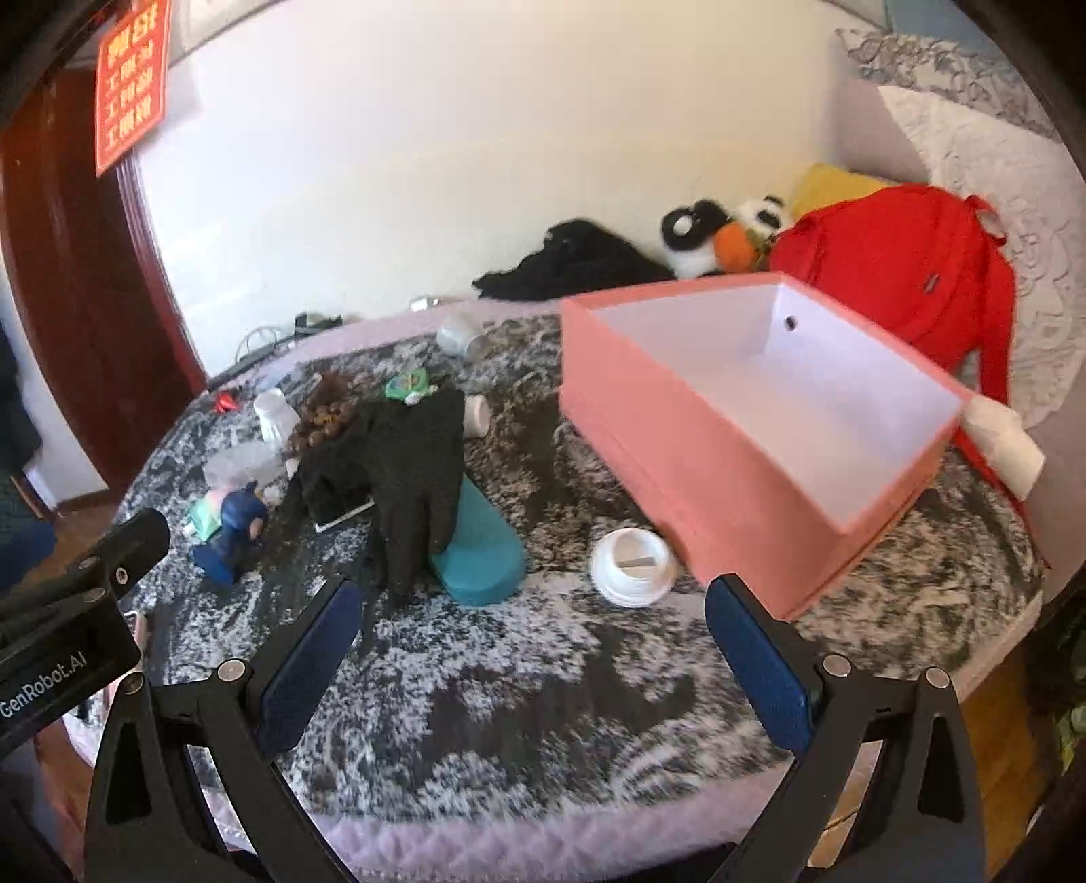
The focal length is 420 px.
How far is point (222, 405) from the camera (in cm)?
56.8
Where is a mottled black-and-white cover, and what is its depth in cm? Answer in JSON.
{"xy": [530, 707], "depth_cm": 24.0}
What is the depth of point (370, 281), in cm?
80.3
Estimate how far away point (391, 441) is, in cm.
37.7
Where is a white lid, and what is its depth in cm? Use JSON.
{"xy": [632, 557], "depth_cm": 30.2}
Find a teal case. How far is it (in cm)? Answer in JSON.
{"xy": [482, 544], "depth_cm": 30.4}
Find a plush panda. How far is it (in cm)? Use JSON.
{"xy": [720, 235], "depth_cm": 60.5}
